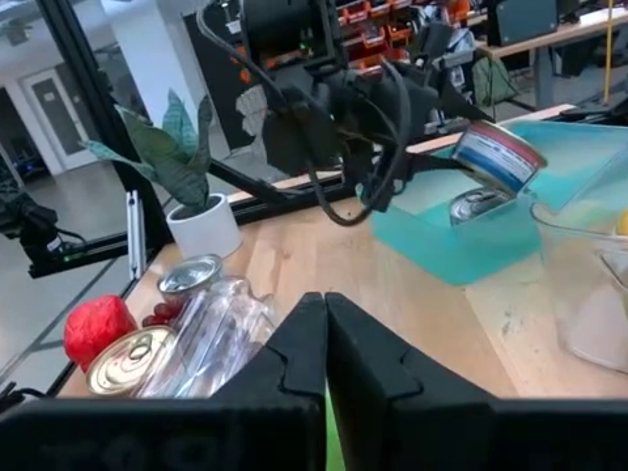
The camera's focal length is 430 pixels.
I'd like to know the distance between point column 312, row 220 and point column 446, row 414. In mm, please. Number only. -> 603
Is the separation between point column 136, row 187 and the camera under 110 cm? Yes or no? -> Yes
